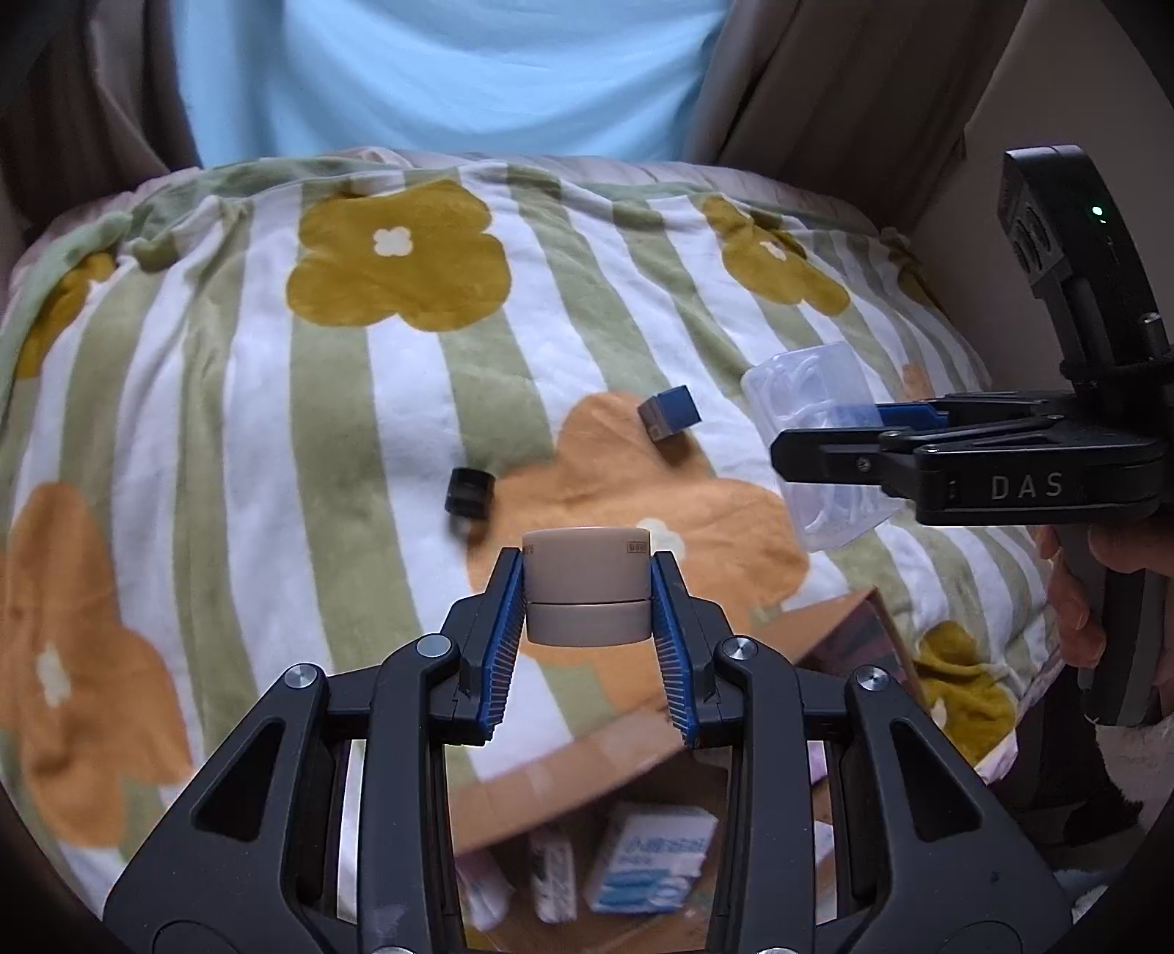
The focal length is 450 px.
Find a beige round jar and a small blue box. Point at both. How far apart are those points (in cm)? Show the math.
Beige round jar: at (589, 595), depth ~ 10.5 cm
Small blue box: at (670, 413), depth ~ 40.1 cm
Difference across the image ~ 10.5 cm
Depth difference = 40.1 - 10.5 = 29.6 cm
Distance = sqrt(difference across the image**2 + depth difference**2) = sqrt(10.5**2 + 29.6**2) = 31.4 cm
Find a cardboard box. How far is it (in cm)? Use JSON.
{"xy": [588, 778], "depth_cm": 19.3}
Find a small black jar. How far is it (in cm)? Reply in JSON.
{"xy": [470, 494], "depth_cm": 33.1}
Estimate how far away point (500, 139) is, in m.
0.721
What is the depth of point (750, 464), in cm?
42.9
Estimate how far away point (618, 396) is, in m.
0.430
